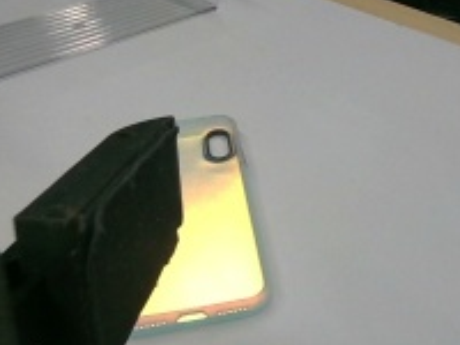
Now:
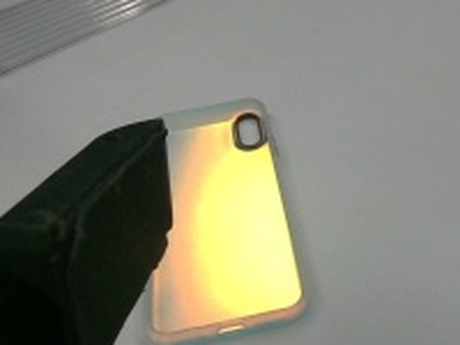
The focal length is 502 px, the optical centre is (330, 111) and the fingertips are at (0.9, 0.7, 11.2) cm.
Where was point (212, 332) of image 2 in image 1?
[171, 320]
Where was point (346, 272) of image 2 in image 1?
[308, 269]
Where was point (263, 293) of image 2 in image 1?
[225, 284]
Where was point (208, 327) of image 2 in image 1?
[167, 315]
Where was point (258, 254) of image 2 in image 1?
[222, 251]
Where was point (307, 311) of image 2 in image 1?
[268, 303]
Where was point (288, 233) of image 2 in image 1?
[253, 234]
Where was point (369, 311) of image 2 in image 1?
[329, 304]
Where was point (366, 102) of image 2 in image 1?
[332, 125]
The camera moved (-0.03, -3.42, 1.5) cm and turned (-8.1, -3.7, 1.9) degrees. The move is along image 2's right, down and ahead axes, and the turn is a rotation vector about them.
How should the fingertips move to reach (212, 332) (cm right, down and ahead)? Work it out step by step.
Same point in image 1: (171, 320)
Lens distortion: small
With the camera's turn undone = (171, 320) rotated by (8.1, 3.7, -1.9) degrees = (218, 242)
Disparity in y = 242 - 332 = -90 px
Pixels from centre = 242 - 111 = 131 px
Depth = (focal length · move down - pixels from centre · move ahead) / disparity = (502 · (-3.42) - 131 · 1.5) / (-90) = (-1716.84 - 196.5) / (-90) = -1913.34 / (-90) = 21.3 cm
Right of the camera = (x - centre x) · depth / focal length = (212 - 330) · 21.3 / 502 = -5.0 cm
Down from the camera = (y - centre y) · depth / focal length = (332 - 111) · 21.3 / 502 = 9.4 cm
Offset = (right, down, depth) - fingertips = (-5.0, 9.4, 21.3) - (0.9, 0.7, 11.2) = (-5.9, 8.7, 10.1) cm
Is that point where the fingertips would close? no
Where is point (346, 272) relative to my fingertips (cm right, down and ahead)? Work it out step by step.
Same point in image 1: (308, 269)
Lens distortion: small
With the camera's turn undone = (308, 269) rotated by (8.1, 3.7, -1.9) degrees = (345, 194)
Disparity in y = 194 - 272 = -78 px
Pixels from centre = 194 - 111 = 83 px
Depth = (focal length · move down - pixels from centre · move ahead) / disparity = (502 · (-3.42) - 83 · 1.5) / (-78) = (-1716.84 - 124.5) / (-78) = -1841.34 / (-78) = 23.6 cm
Right of the camera = (x - centre x) · depth / focal length = (346 - 330) · 23.6 / 502 = 0.8 cm
Down from the camera = (y - centre y) · depth / focal length = (272 - 111) · 23.6 / 502 = 7.6 cm
Offset = (right, down, depth) - fingertips = (0.8, 7.6, 23.6) - (0.9, 0.7, 11.2) = (-0.1, 6.9, 12.4) cm
Is that point where the fingertips would close? no
